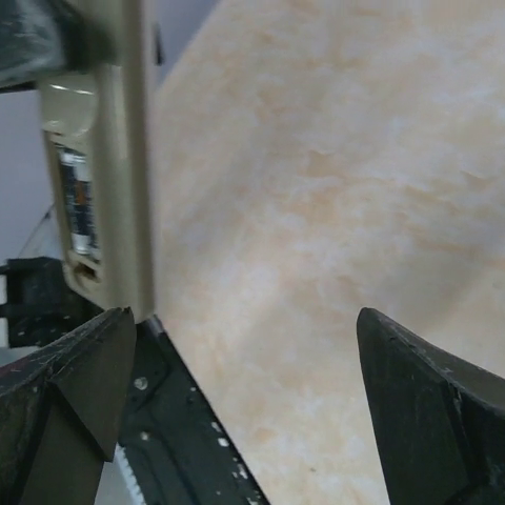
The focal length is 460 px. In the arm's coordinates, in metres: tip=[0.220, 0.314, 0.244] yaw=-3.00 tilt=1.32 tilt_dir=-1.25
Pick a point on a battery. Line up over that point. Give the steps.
Battery: pixel (73, 160)
Going straight down, the gripper lands at: (432, 385)
Error right in the picture ≈ -0.040 m
Error up in the picture ≈ 0.051 m
Picture right, in the arm's axes = (cos(yaw), sin(yaw)) = (cos(-3.00), sin(-3.00)) = (-0.990, -0.141)
Picture up, in the arm's axes = (-sin(yaw), cos(yaw)) = (0.141, -0.990)
Move = error right × picture right + error up × picture up = -0.040 × (-0.990, -0.141) + 0.051 × (0.141, -0.990) = (0.047, -0.045) m
New position = tip + move = (0.220, 0.314) + (0.047, -0.045) = (0.267, 0.269) m
Length of the move = √(0.047² + (-0.045)²) = 0.065 m
Already lined up (within 0.02 m)? 0.065 ≥ 0.02, so no
